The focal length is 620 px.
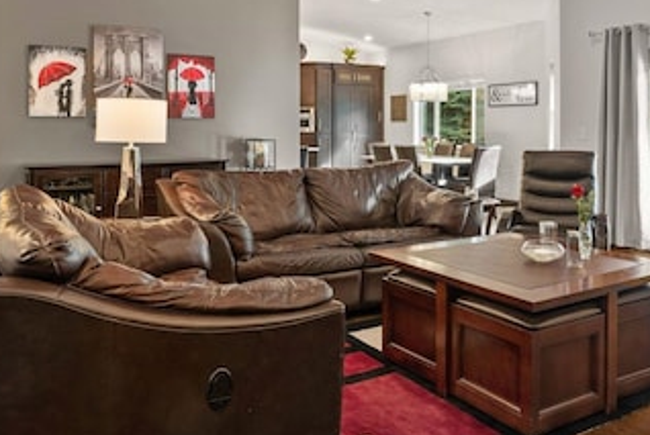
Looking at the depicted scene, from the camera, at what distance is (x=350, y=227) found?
14.9 feet

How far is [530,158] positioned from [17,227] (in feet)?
14.4

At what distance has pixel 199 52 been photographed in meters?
5.84

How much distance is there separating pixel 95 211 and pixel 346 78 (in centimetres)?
658

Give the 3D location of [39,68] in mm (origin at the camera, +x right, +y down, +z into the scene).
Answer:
(-2427, -1278, 5128)

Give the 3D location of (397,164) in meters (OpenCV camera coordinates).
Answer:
(0.58, -0.44, 4.93)

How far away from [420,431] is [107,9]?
4532mm

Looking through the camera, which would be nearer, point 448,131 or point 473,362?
point 473,362

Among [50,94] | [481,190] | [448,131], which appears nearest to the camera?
[50,94]

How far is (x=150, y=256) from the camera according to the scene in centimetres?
307

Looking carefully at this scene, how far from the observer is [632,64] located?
18.5 ft

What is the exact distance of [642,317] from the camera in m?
2.85

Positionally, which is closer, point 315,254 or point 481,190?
point 315,254

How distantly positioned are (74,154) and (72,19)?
3.88ft

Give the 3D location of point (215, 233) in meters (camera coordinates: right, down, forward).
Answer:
(-0.62, 0.08, 3.52)

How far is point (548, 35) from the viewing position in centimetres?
824

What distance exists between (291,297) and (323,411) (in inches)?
14.0

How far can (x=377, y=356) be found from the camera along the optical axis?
3.33 m

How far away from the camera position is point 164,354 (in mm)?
1620

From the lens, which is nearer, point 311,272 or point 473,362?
point 473,362

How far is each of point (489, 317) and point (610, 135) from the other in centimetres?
413

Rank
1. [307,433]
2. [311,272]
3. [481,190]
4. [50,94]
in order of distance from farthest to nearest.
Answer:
[481,190] > [50,94] > [311,272] > [307,433]

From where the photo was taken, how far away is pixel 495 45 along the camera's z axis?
9.36 m
